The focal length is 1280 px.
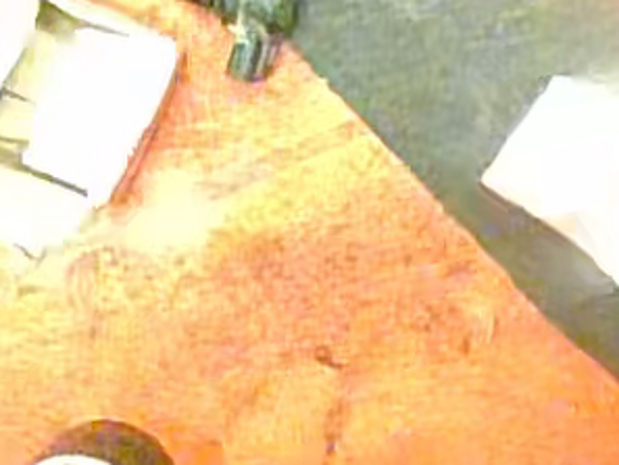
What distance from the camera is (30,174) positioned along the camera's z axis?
39.9 centimetres

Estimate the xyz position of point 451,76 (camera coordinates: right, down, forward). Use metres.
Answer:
(0.046, -0.051, 0.423)

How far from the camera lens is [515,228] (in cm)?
42.3

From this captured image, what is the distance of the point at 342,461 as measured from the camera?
0.437m

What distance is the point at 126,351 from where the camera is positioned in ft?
1.439

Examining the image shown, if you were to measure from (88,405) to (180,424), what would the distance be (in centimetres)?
3.3

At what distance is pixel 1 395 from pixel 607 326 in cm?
20.9

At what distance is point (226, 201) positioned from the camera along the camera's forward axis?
0.428m

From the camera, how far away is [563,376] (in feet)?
1.400

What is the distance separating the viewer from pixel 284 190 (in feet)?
1.404

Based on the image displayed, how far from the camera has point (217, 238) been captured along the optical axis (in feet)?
1.409

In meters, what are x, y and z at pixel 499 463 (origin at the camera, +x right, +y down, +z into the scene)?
(0.064, 0.078, 0.433)

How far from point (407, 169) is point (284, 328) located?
6.7 cm

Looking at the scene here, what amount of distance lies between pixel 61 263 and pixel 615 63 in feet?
0.639

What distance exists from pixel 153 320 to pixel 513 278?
12.2 cm

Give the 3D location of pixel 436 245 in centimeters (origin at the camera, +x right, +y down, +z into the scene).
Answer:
(4.2, 0.4, 42.8)

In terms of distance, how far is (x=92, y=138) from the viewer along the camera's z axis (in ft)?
1.317

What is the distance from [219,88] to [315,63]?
1.28 inches
